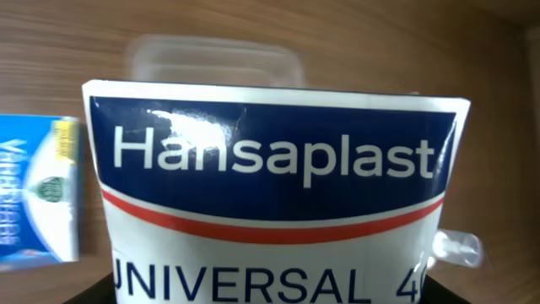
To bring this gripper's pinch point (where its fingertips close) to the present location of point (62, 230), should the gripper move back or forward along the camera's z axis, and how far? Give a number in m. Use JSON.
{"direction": "forward", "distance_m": 0.108}

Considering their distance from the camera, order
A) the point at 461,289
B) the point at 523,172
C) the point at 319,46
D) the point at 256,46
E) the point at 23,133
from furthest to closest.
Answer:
the point at 523,172, the point at 461,289, the point at 319,46, the point at 256,46, the point at 23,133

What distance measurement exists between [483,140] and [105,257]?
0.67m

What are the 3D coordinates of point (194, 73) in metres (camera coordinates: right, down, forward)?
(-0.081, -0.085, 0.291)

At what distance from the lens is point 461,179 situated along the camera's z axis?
50.1 cm

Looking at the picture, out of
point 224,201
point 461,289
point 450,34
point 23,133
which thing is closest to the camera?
point 224,201

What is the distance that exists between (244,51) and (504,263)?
64.0cm

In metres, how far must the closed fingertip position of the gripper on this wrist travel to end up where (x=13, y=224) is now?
0.20

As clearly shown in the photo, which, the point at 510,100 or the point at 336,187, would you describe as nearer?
the point at 336,187

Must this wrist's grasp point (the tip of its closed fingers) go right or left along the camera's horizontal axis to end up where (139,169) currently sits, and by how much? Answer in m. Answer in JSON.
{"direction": "left", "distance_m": 0.027}

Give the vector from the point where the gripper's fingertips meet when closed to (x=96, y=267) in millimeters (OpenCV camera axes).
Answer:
(-149, 65, 138)

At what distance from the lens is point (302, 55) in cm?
36.0

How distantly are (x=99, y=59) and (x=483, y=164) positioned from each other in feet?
2.17

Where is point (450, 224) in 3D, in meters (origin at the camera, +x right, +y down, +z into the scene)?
(0.312, 0.124, 0.471)

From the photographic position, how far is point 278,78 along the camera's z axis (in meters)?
0.34

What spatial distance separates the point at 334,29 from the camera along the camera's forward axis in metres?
0.39

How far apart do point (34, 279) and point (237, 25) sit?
30.8 cm

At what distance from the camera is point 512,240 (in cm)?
56.4

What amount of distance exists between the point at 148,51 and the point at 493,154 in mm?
662

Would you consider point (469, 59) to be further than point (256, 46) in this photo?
Yes

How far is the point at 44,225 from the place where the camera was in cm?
19.8

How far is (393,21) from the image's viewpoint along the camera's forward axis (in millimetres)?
455

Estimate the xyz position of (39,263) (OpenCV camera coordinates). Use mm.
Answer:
(-168, 80, 197)

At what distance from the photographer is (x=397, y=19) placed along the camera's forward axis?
461 mm

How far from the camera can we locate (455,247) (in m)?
0.26

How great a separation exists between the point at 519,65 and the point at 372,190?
0.87 meters

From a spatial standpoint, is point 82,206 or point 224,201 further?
point 82,206
